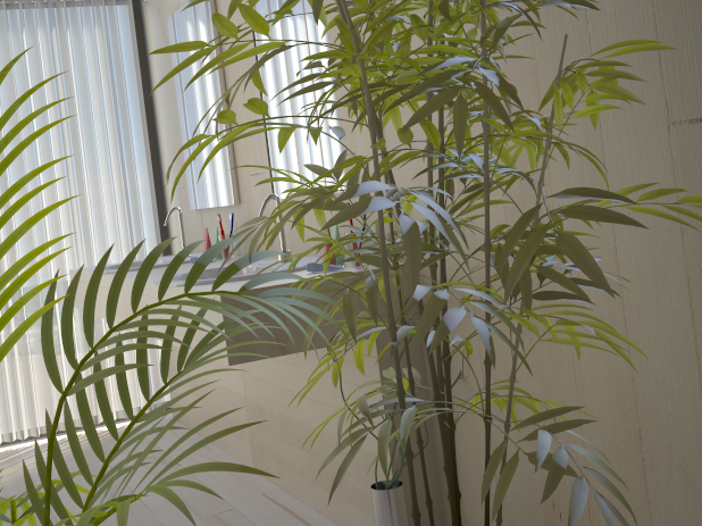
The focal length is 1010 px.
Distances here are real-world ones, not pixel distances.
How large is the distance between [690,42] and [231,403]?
2664 mm

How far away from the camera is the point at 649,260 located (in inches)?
71.9

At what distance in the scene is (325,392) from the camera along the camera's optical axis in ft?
9.86

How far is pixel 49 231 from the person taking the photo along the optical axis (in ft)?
15.5

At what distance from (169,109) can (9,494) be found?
1.85 metres

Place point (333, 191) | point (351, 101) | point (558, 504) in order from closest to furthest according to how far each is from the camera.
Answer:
point (333, 191)
point (351, 101)
point (558, 504)

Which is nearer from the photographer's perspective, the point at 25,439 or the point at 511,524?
the point at 511,524

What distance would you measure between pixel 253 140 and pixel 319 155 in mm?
604

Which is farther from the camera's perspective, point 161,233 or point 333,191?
point 161,233

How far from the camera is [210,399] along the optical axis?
4201 millimetres

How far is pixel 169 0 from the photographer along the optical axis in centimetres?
446

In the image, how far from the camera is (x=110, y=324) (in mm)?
1230

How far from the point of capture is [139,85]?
483 cm

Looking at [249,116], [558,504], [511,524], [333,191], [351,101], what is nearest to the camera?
[333,191]

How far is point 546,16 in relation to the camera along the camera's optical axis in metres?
1.98

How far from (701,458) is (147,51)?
3827 millimetres

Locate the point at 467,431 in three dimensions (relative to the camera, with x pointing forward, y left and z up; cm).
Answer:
(253, -29, -41)

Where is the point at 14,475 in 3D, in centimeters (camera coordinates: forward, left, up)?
(415, 137, -86)

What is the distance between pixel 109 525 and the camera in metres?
3.34

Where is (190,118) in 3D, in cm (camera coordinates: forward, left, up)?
(433, 70, 63)

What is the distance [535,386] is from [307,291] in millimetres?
1009

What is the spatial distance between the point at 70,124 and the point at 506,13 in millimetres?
3131

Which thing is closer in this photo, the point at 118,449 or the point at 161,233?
the point at 118,449
